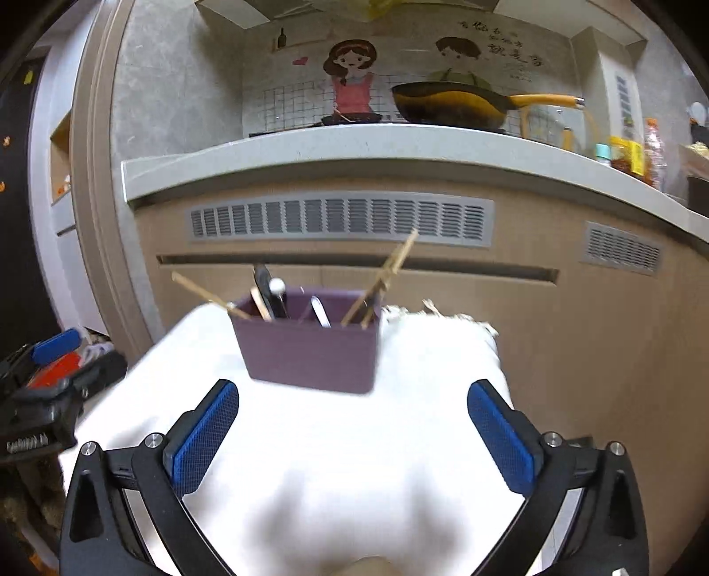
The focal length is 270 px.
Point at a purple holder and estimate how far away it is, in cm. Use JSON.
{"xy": [291, 351], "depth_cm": 31.5}
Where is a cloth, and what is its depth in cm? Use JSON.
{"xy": [316, 480], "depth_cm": 22.6}
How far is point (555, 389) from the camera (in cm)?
50.1
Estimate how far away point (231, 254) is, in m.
0.512
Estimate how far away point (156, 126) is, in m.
0.485
